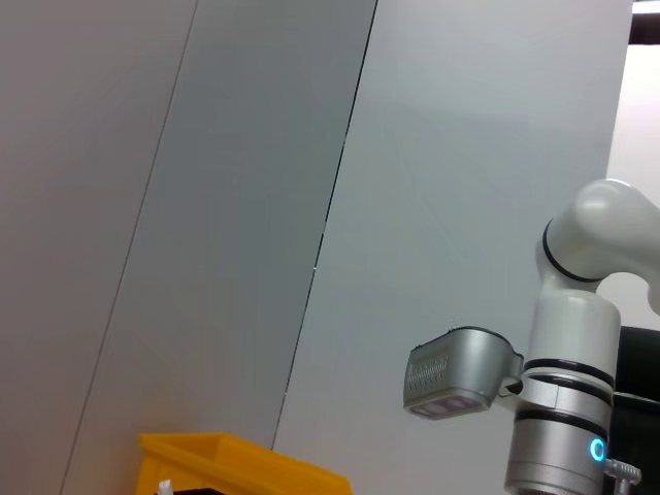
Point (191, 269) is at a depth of 72.8 centimeters.
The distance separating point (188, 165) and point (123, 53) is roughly 14.3 centimeters.
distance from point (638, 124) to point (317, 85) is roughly 186.6 centimeters
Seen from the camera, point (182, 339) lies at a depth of 73.1 centimeters.
